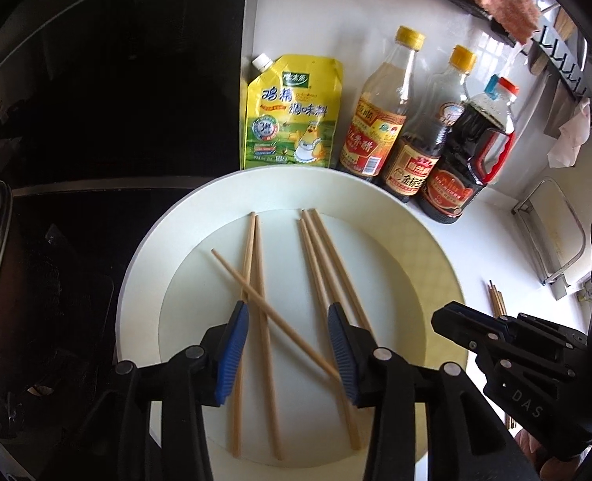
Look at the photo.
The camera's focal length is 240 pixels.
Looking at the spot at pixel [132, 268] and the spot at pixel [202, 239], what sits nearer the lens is the spot at pixel [132, 268].
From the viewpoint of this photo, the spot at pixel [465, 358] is 15.0 cm away.
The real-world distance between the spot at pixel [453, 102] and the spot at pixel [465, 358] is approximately 27.6 cm.
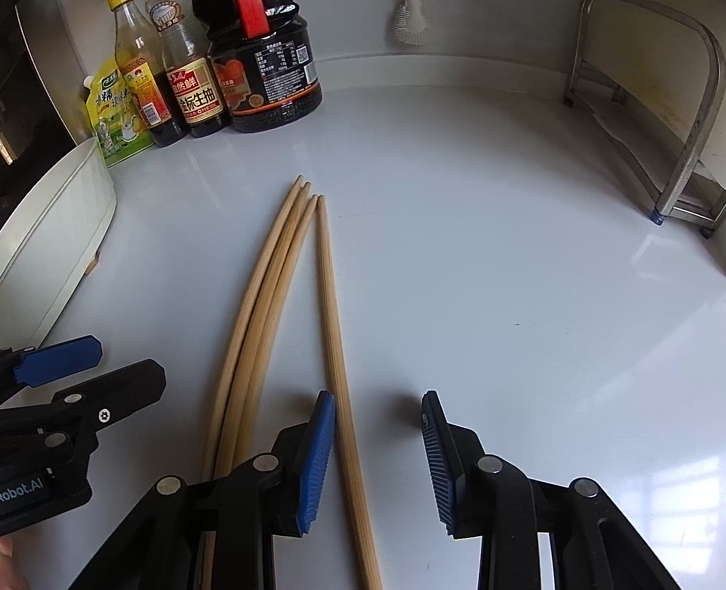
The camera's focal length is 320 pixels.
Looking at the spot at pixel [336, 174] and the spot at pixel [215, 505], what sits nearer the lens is the spot at pixel [215, 505].
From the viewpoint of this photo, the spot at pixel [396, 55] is 29.4 cm away.
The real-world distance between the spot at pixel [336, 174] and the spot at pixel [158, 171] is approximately 23.5 cm.
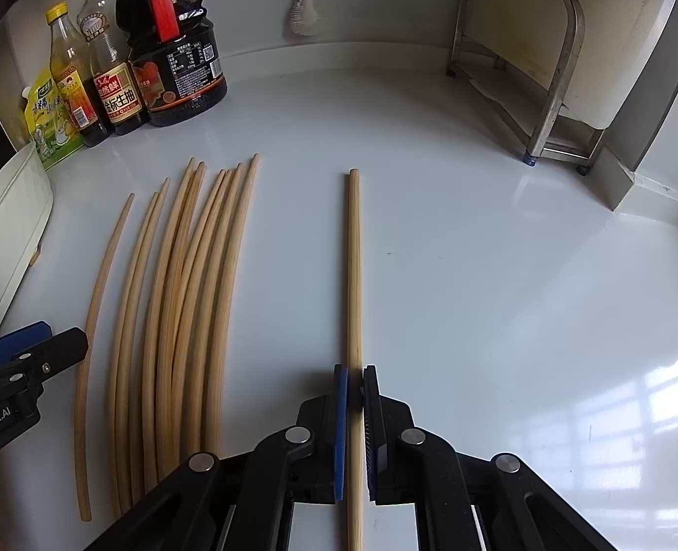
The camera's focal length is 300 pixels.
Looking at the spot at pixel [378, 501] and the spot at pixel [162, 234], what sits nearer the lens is the spot at pixel [378, 501].
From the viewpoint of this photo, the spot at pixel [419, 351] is 13.2 cm away.
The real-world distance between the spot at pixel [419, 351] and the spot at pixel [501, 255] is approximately 8.1 cm.
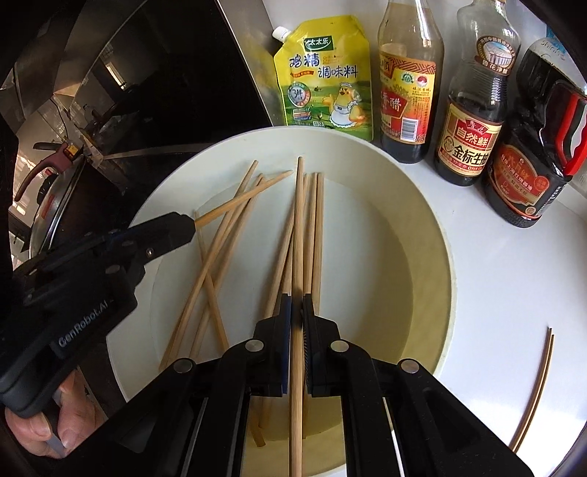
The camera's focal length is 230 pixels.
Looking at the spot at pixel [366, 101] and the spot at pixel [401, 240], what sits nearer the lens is the spot at pixel [401, 240].
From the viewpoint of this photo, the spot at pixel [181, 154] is 38.2 cm away.
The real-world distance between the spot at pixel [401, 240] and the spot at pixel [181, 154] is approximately 42.2 cm.
